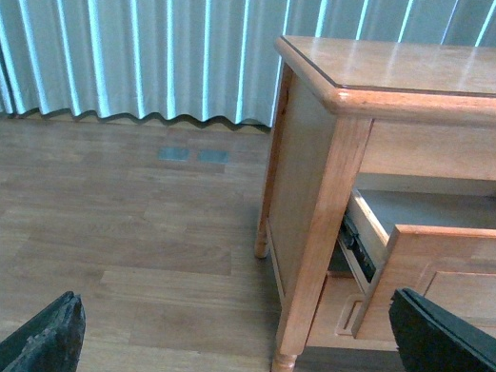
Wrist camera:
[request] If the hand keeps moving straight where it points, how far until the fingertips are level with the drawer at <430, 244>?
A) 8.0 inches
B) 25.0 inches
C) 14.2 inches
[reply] A)
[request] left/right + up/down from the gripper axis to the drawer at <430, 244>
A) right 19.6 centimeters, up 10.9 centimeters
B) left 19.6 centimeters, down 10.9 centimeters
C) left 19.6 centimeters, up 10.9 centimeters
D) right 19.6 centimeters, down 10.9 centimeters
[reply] D)
